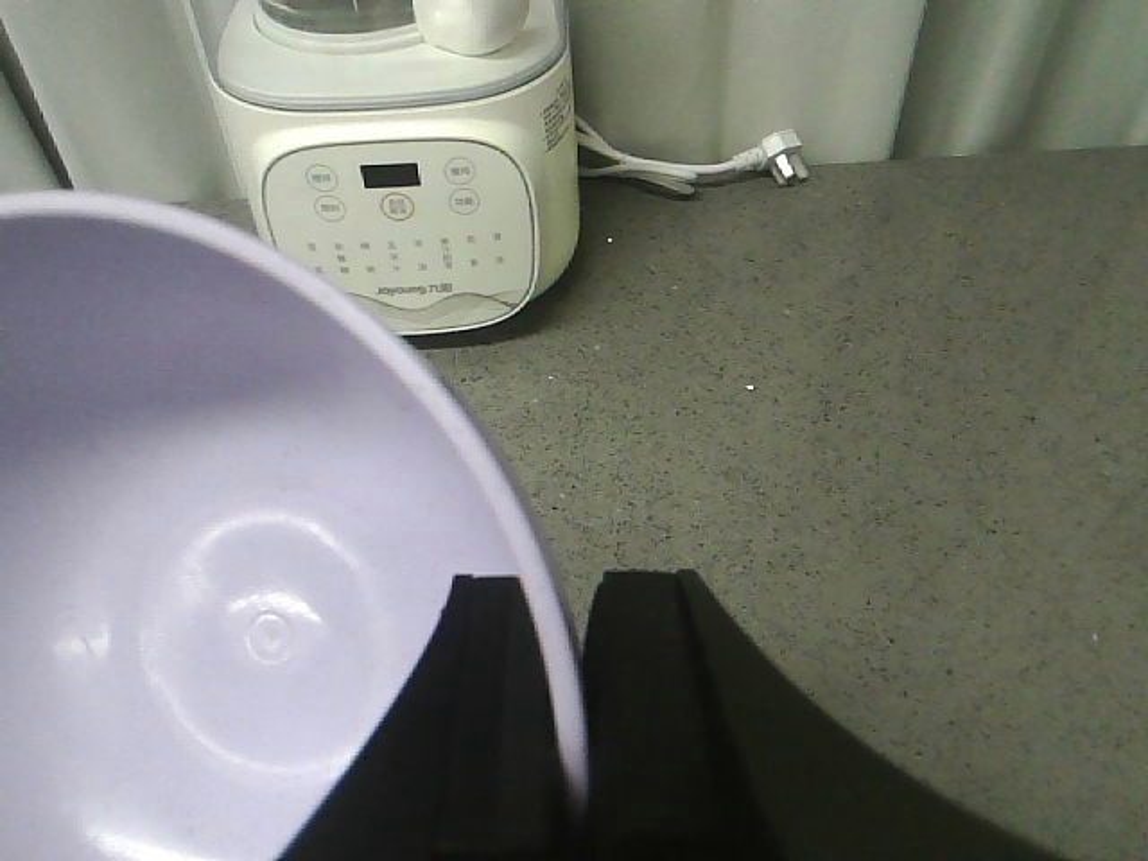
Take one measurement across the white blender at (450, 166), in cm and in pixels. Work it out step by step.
Real span: about 19.2 cm
Opposite edges: (235, 166), (576, 166)
Span in the image = 576 - 235 = 341 px
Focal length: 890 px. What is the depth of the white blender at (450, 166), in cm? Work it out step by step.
Distance = focal length * real span / span in the image = 890 * 19.2 / 341 = 50.1 cm
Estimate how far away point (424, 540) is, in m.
0.138
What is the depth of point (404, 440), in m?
0.132
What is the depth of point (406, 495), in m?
0.138
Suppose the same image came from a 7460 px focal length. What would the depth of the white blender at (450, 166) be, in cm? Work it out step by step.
Distance = focal length * real span / span in the image = 7460 * 19.2 / 341 = 420.0 cm
